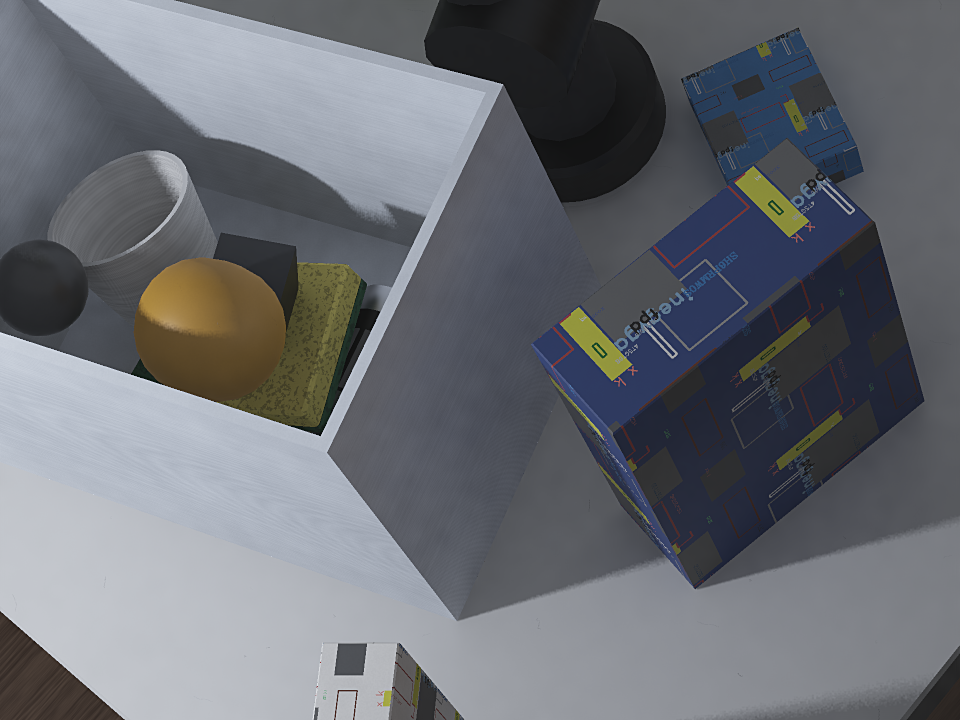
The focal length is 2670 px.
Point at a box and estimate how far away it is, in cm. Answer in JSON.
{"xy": [771, 109], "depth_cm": 144.7}
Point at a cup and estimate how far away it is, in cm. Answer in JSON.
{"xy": [127, 218], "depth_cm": 147.8}
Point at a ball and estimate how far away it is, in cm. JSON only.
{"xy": [41, 287], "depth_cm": 137.1}
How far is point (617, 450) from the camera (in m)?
1.23
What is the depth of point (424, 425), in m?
1.29
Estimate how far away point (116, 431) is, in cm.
133.4
